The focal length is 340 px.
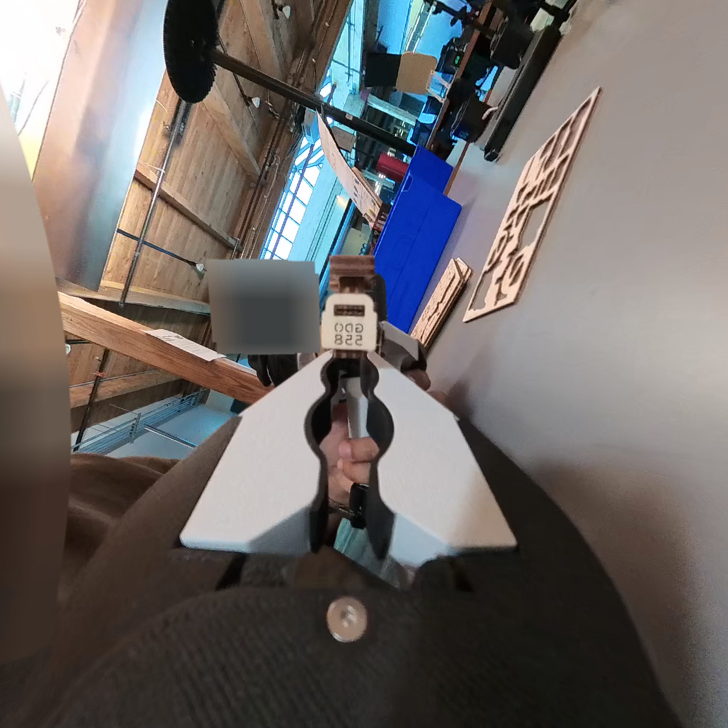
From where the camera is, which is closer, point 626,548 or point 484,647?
point 484,647

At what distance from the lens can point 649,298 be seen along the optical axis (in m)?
0.139

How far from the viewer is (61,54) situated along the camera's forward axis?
1920 mm

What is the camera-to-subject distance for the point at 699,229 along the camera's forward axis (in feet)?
0.429

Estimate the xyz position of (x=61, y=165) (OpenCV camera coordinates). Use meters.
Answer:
(-1.865, -1.212, 2.097)

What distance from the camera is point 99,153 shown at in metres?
2.133

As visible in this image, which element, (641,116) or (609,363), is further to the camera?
(641,116)

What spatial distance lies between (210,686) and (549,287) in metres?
0.233

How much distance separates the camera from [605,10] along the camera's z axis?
32.3 centimetres

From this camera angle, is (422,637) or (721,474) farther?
(721,474)

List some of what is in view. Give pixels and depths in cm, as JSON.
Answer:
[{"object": "table", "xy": [649, 283], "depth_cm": 14.2}, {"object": "cut-out wooden sheet", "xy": [530, 207], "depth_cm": 29.2}, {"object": "pale engraved plate", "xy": [348, 322], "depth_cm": 11.5}, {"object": "blue bin", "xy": [420, 229], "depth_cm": 57.9}]

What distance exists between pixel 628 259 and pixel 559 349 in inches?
1.83

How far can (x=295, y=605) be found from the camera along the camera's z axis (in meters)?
0.049

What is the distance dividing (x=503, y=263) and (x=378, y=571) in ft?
1.166

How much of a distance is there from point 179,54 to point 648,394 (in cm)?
205.0

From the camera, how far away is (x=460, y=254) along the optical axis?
18.36 inches

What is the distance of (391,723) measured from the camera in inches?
1.52

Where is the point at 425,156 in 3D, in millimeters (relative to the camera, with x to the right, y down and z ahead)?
(144, -496, 863)
